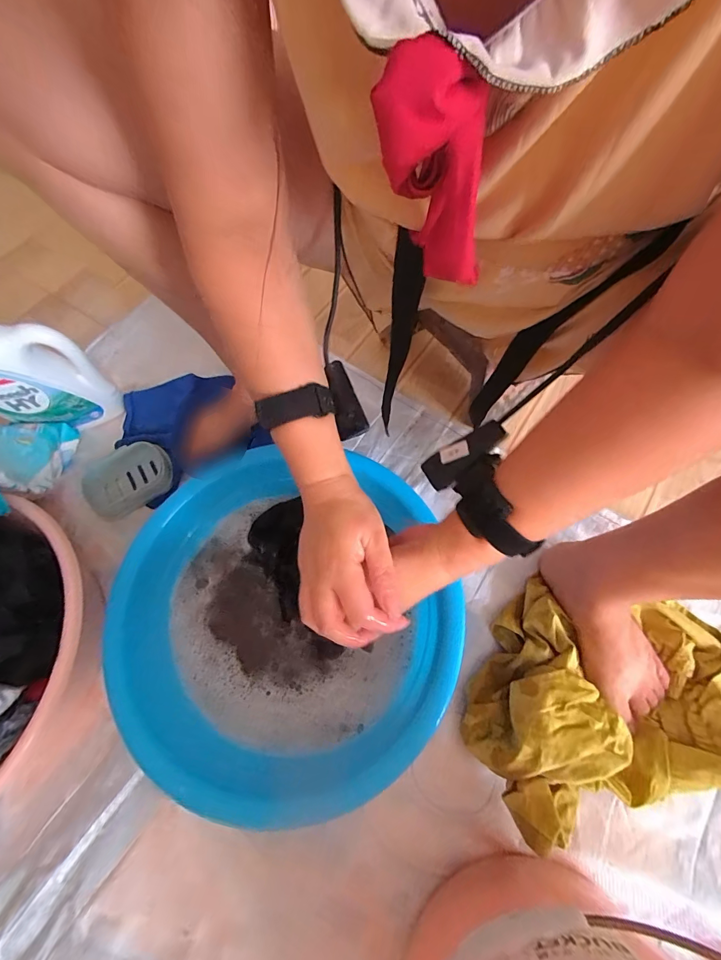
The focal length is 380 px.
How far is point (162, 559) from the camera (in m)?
0.381
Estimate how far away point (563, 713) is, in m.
0.356
